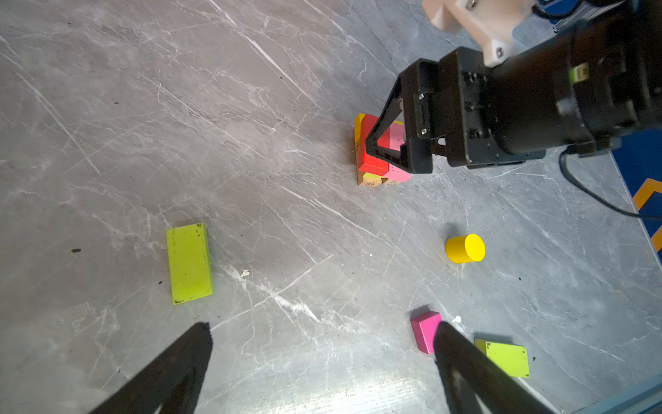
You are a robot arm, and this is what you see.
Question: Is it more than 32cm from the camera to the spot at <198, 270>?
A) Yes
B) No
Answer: B) No

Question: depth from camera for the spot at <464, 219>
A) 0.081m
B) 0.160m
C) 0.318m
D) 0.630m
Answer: C) 0.318m

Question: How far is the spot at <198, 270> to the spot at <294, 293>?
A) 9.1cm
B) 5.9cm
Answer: A) 9.1cm

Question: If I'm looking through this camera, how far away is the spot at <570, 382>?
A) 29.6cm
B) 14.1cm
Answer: A) 29.6cm

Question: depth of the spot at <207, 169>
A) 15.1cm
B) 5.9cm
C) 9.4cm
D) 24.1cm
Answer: D) 24.1cm

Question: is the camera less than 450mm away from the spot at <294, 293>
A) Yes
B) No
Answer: A) Yes

